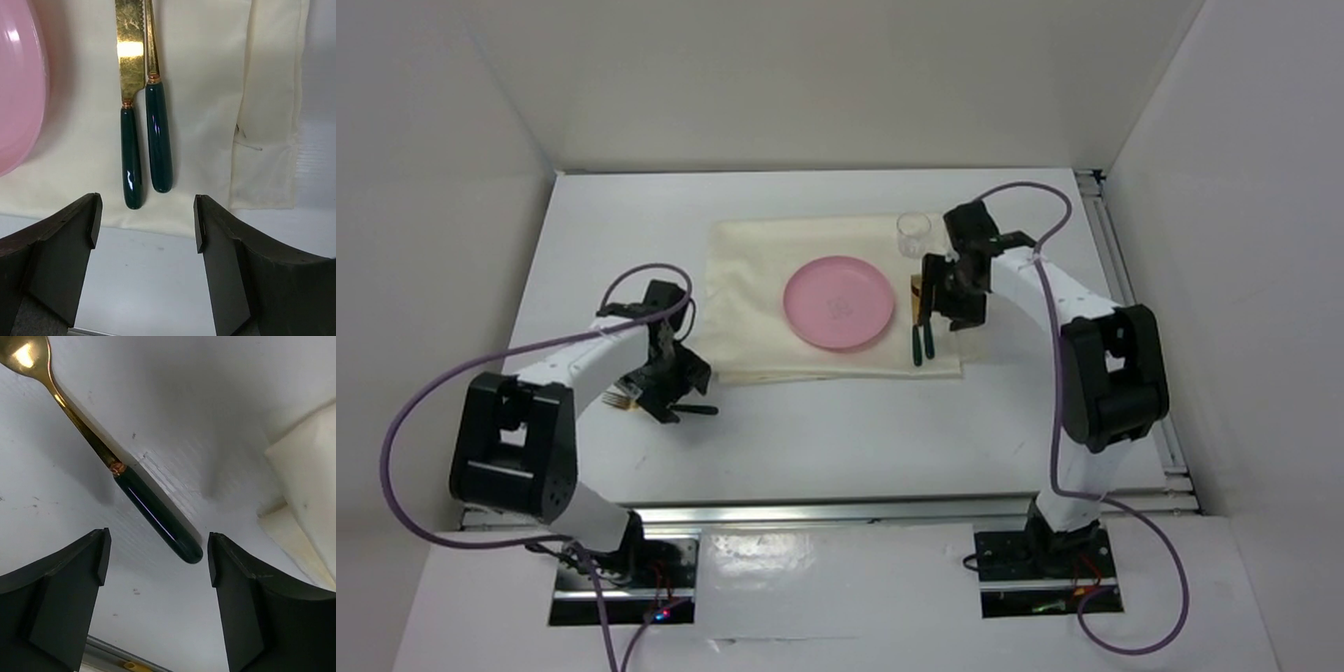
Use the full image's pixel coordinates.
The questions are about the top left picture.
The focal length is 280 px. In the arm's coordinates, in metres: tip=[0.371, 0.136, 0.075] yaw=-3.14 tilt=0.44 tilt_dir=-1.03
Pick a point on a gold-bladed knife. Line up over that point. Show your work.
Gold-bladed knife: at (129, 139)
Where the gripper would land: (166, 159)
Offset right in the picture ≈ -0.027 m
Offset up in the picture ≈ 0.012 m
Picture right, in the arm's axes = (cos(yaw), sin(yaw)) = (cos(-3.14), sin(-3.14)) = (-1.000, -0.002)
Picture up, in the arm's axes = (-sin(yaw), cos(yaw)) = (0.002, -1.000)
Move = offset right × picture right + offset up × picture up = -0.027 × (-1.000, -0.002) + 0.012 × (0.002, -1.000) = (0.027, -0.012) m
New position = tip + move = (0.371, 0.136) + (0.027, -0.012) = (0.398, 0.124) m
Distance to move = √(0.027² + (-0.012)²) = 0.030 m
Lined up before the move (within 0.02 m)? 0.030 ≥ 0.02, so no
